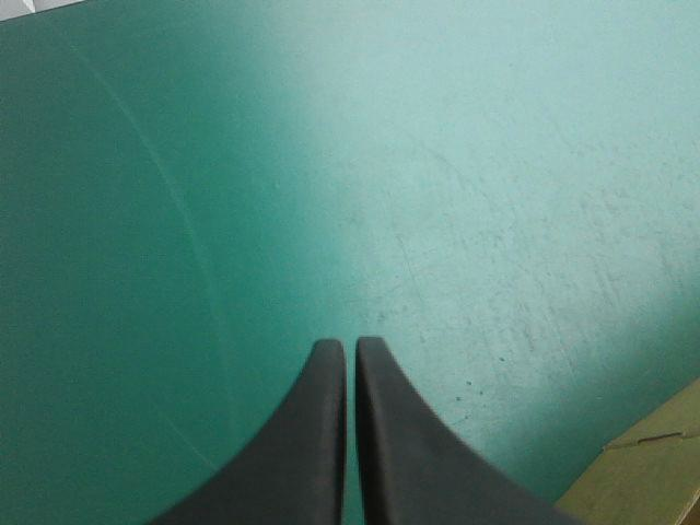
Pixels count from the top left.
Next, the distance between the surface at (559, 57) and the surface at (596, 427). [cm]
roughly 28.8 cm

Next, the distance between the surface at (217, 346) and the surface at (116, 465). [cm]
roughly 10.2 cm

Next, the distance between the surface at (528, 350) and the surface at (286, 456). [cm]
roughly 34.7 cm

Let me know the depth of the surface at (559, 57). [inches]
roughly 17.7 in

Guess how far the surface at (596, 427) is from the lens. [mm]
roughly 372 mm

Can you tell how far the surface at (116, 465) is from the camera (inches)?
roughly 14.8 in

